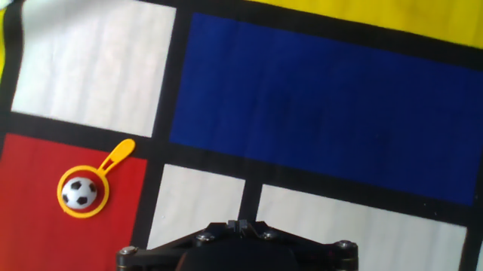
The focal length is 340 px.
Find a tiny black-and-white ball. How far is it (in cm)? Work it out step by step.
Pixel: (79, 190)
Endpoints: (79, 177), (79, 208)
Span in the image = 208 - 177 = 31 px
Real span ≈ 3.5 cm
Distance = focal length · real span / span in the image = 340 · 3.5 / 31 = 38.4 cm
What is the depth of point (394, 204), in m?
0.40
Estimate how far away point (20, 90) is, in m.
0.40
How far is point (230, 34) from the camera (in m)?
0.41
